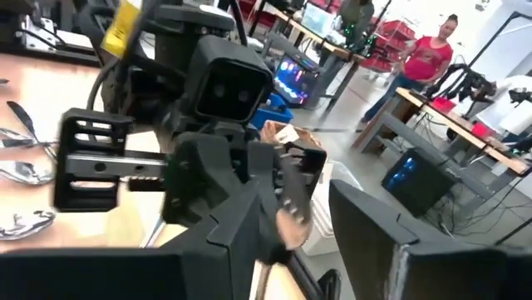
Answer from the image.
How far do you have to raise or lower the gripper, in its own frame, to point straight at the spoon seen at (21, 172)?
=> Move 10.3cm down.
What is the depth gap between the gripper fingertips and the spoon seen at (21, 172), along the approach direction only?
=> That'd be 23.4cm.
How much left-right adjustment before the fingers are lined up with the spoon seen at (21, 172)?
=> My estimate is 34.2cm left.
